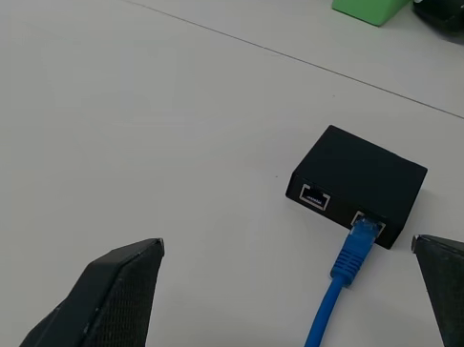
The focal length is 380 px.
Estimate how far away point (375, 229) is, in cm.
17.3
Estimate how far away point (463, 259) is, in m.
0.08
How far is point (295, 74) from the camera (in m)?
0.27
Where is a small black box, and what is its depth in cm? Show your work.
Pixel: (348, 177)
Opposite edges: (304, 157), (409, 210)
Apparent span = √((409 - 304)² + (210 - 157)²) = 118 px
Physical span ≈ 5.6 cm
Depth = focal length · physical span / apparent span = 380 · 5.6 / 118 = 18.0 cm
